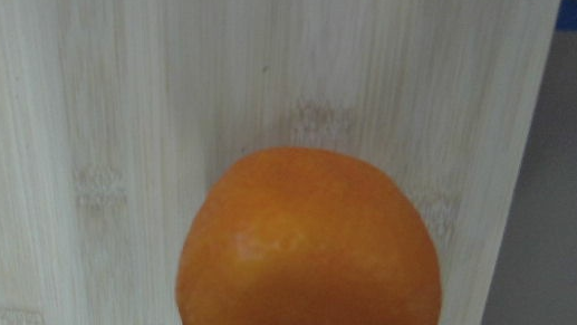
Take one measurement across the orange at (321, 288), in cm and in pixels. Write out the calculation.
Physical size ≈ 6.6 cm
Endpoints: (176, 288), (440, 288)
Size in the image = 440 − 176 = 264 px
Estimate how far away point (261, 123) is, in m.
0.167
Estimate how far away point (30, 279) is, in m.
0.205
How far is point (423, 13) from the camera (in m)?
0.148
